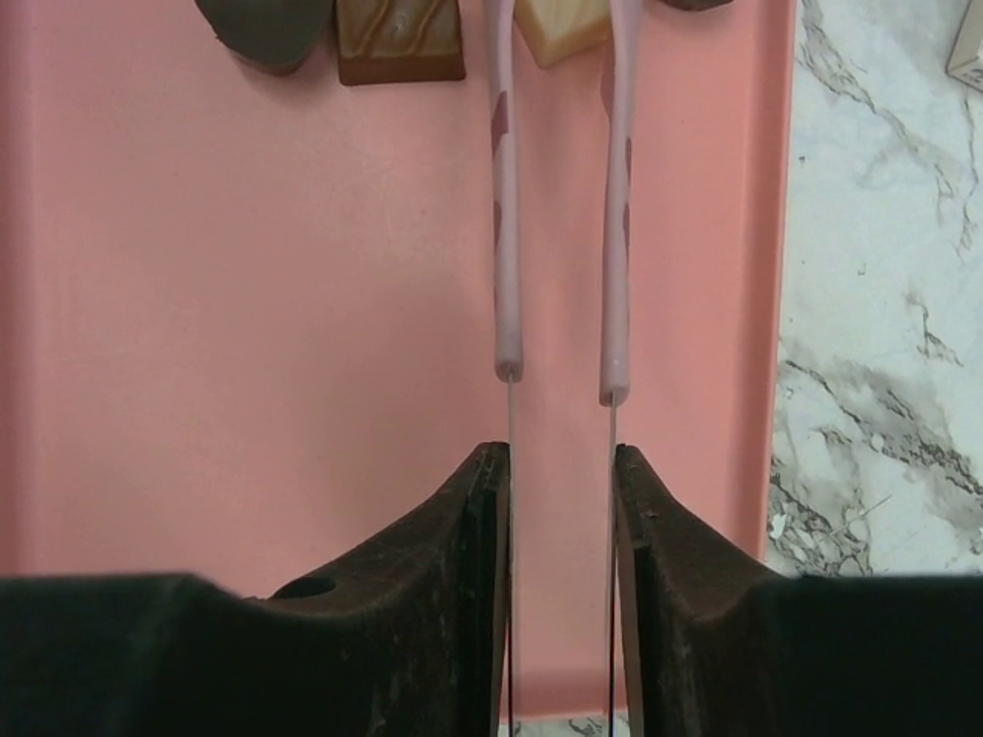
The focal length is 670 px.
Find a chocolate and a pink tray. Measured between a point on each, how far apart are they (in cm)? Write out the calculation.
Chocolate: pixel (400, 34), depth ≈ 17.8 cm
Pink tray: pixel (237, 390), depth ≈ 19.0 cm
Difference in the image plane ≈ 10.8 cm
Depth difference = 19.0 - 17.8 = 1.2 cm
Total distance = √(difference in the image plane² + depth difference²) = √(10.8² + 1.2²) = 10.9 cm
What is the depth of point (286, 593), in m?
0.07
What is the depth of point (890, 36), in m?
0.23
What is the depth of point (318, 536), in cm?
19.8
